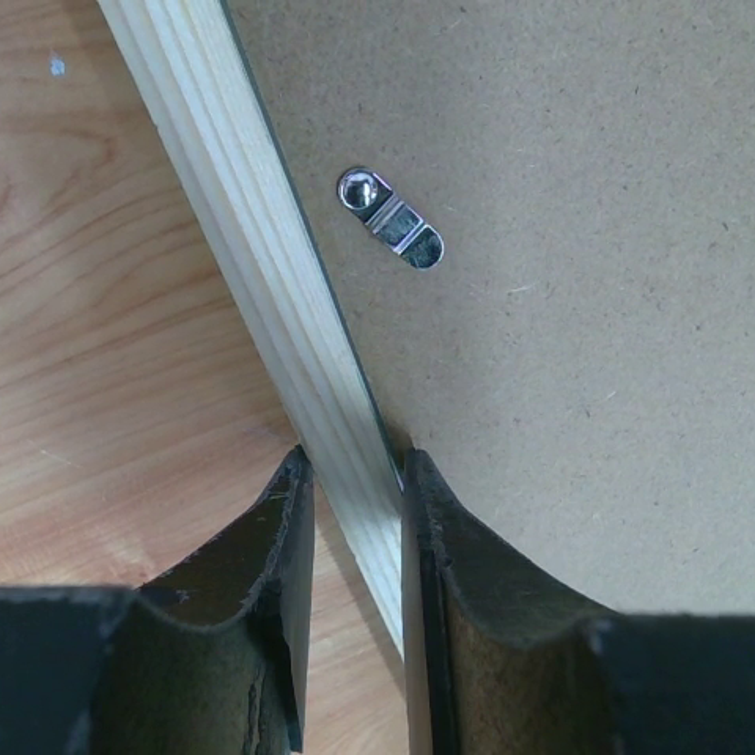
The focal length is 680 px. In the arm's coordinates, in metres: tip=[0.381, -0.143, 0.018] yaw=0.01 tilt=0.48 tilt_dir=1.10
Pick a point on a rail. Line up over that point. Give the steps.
Rail: at (238, 205)
Where the gripper would land: (360, 463)
Error right in the image ≈ -0.022 m
Error up in the image ≈ 0.057 m
Image right, in the arm's axes = (cos(yaw), sin(yaw)) = (cos(0.01), sin(0.01)) = (1.000, 0.010)
Image up, in the arm's axes = (-sin(yaw), cos(yaw)) = (-0.010, 1.000)
Move = error right · image right + error up · image up = -0.022 · (1.000, 0.010) + 0.057 · (-0.010, 1.000) = (-0.023, 0.057) m
Target = tip + move = (0.381, -0.143) + (-0.023, 0.057) = (0.358, -0.086) m
Distance to move = √((-0.023)² + 0.057²) = 0.061 m
Lined up to begin with (within 0.02 m)? 0.061 ≥ 0.02, so no
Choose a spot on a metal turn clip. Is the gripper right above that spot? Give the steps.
Metal turn clip: at (392, 219)
Where the gripper would land: (360, 463)
Error right in the image ≈ 0.006 m
Error up in the image ≈ 0.053 m
Image right, in the arm's axes = (cos(yaw), sin(yaw)) = (cos(0.01), sin(0.01)) = (1.000, 0.010)
Image up, in the arm's axes = (-sin(yaw), cos(yaw)) = (-0.010, 1.000)
Move = error right · image right + error up · image up = 0.006 · (1.000, 0.010) + 0.053 · (-0.010, 1.000) = (0.005, 0.053) m
Target = tip + move = (0.381, -0.143) + (0.005, 0.053) = (0.386, -0.090) m
Distance to move = √(0.005² + 0.053²) = 0.053 m
Lined up (within 0.02 m)? 0.053 ≥ 0.02, so no
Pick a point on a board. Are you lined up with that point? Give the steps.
Board: at (696, 316)
Where the gripper would land: (360, 463)
Error right in the image ≈ 0.078 m
Error up in the image ≈ 0.028 m
Image right, in the arm's axes = (cos(yaw), sin(yaw)) = (cos(0.01), sin(0.01)) = (1.000, 0.010)
Image up, in the arm's axes = (-sin(yaw), cos(yaw)) = (-0.010, 1.000)
Move = error right · image right + error up · image up = 0.078 · (1.000, 0.010) + 0.028 · (-0.010, 1.000) = (0.078, 0.029) m
Target = tip + move = (0.381, -0.143) + (0.078, 0.029) = (0.459, -0.114) m
Distance to move = √(0.078² + 0.029²) = 0.083 m
Lined up (within 0.02 m)? 0.083 ≥ 0.02, so no
